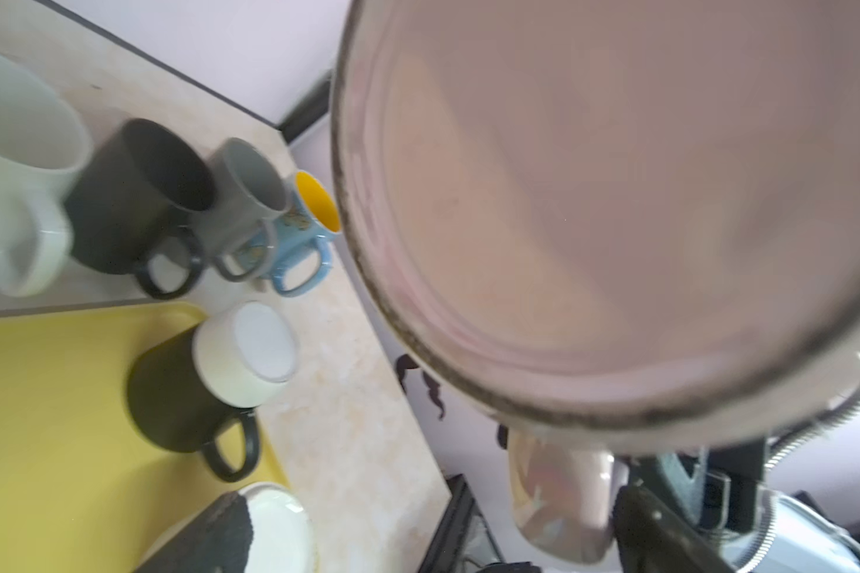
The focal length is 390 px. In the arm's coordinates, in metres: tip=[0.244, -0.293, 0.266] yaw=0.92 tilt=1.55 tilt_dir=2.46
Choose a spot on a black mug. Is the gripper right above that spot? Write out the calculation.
Black mug: pixel (145, 184)
Where the gripper would land: below the picture
Offset right in the picture ≈ -0.128 m
Offset up in the picture ≈ 0.226 m
Picture right, in the arm's axes = (cos(yaw), sin(yaw)) = (cos(0.92), sin(0.92)) = (0.606, 0.796)
Picture up, in the arm's axes = (-sin(yaw), cos(yaw)) = (-0.796, 0.606)
Move = offset right × picture right + offset up × picture up = -0.128 × (0.606, 0.796) + 0.226 × (-0.796, 0.606) = (-0.257, 0.035) m
Goal = tip + move = (0.244, -0.293) + (-0.257, 0.035) = (-0.013, -0.258) m
Distance to move = √((-0.257)² + 0.035²) = 0.259 m
Lined up (within 0.02 m)? 0.259 ≥ 0.02, so no
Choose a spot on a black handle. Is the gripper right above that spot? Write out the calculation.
Black handle: pixel (231, 475)
Where the gripper would land: below the picture
Offset right in the picture ≈ 0.056 m
Offset up in the picture ≈ 0.147 m
Picture right, in the arm's axes = (cos(yaw), sin(yaw)) = (cos(0.92), sin(0.92)) = (0.606, 0.796)
Picture up, in the arm's axes = (-sin(yaw), cos(yaw)) = (-0.796, 0.606)
Move = offset right × picture right + offset up × picture up = 0.056 × (0.606, 0.796) + 0.147 × (-0.796, 0.606) = (-0.083, 0.134) m
Goal = tip + move = (0.244, -0.293) + (-0.083, 0.134) = (0.161, -0.159) m
Distance to move = √((-0.083)² + 0.134²) = 0.158 m
Lined up (within 0.02 m)? 0.158 ≥ 0.02, so no
